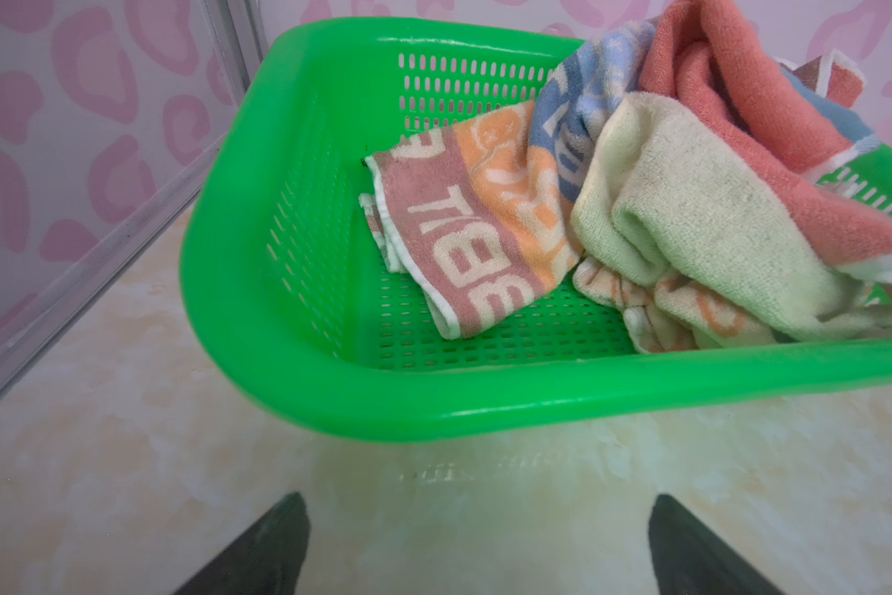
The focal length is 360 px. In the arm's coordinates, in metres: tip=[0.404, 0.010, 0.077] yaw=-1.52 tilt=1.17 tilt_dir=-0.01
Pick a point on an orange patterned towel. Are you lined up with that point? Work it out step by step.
Orange patterned towel: at (678, 303)
Going straight down, the gripper lands at: (446, 560)
Offset right in the image ≈ 0.108 m
Offset up in the image ≈ 0.097 m
Image right, in the arm's axes = (cos(yaw), sin(yaw)) = (cos(-1.52), sin(-1.52)) = (0.051, -0.999)
Image up, in the arm's axes = (-sin(yaw), cos(yaw)) = (0.999, 0.051)
Move = offset right · image right + offset up · image up = 0.108 · (0.051, -0.999) + 0.097 · (0.999, 0.051) = (0.102, -0.103) m
Target = tip + move = (0.404, 0.010) + (0.102, -0.103) = (0.506, -0.093) m
Distance to move = √(0.102² + (-0.103)²) = 0.145 m
Lined up (within 0.02 m)? 0.145 ≥ 0.02, so no
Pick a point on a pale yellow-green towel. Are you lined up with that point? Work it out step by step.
Pale yellow-green towel: at (694, 216)
Going straight down, the gripper lands at: (446, 560)
Offset right in the image ≈ 0.103 m
Offset up in the image ≈ 0.118 m
Image right, in the arm's axes = (cos(yaw), sin(yaw)) = (cos(-1.52), sin(-1.52)) = (0.051, -0.999)
Image up, in the arm's axes = (-sin(yaw), cos(yaw)) = (0.999, 0.051)
Move = offset right · image right + offset up · image up = 0.103 · (0.051, -0.999) + 0.118 · (0.999, 0.051) = (0.123, -0.097) m
Target = tip + move = (0.404, 0.010) + (0.123, -0.097) = (0.527, -0.087) m
Distance to move = √(0.123² + (-0.097)²) = 0.157 m
Lined up (within 0.02 m)? 0.157 ≥ 0.02, so no
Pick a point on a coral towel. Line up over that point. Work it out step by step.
Coral towel: at (750, 105)
Going straight down, the gripper lands at: (446, 560)
Offset right in the image ≈ 0.143 m
Offset up in the image ≈ 0.178 m
Image right, in the arm's axes = (cos(yaw), sin(yaw)) = (cos(-1.52), sin(-1.52)) = (0.051, -0.999)
Image up, in the arm's axes = (-sin(yaw), cos(yaw)) = (0.999, 0.051)
Move = offset right · image right + offset up · image up = 0.143 · (0.051, -0.999) + 0.178 · (0.999, 0.051) = (0.185, -0.134) m
Target = tip + move = (0.404, 0.010) + (0.185, -0.134) = (0.589, -0.124) m
Distance to move = √(0.185² + (-0.134)²) = 0.228 m
Already lined up (within 0.02 m)? 0.228 ≥ 0.02, so no
